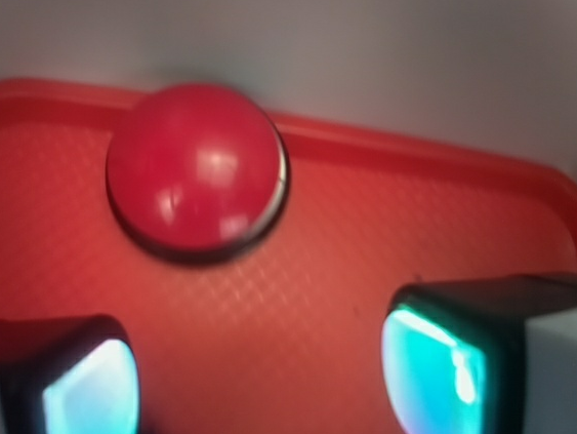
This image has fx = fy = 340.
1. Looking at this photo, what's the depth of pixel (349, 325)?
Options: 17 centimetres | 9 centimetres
17 centimetres
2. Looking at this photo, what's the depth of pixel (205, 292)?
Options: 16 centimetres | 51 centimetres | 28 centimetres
16 centimetres
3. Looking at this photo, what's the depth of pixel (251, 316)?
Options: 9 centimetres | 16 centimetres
16 centimetres
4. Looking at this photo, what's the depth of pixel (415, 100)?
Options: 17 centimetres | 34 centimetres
17 centimetres
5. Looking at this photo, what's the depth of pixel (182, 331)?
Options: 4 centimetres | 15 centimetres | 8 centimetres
15 centimetres
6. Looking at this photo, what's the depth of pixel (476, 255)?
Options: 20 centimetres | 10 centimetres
20 centimetres
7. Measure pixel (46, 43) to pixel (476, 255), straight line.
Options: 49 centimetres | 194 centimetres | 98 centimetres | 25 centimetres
25 centimetres
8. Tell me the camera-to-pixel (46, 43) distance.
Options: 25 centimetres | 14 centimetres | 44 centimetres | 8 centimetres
14 centimetres
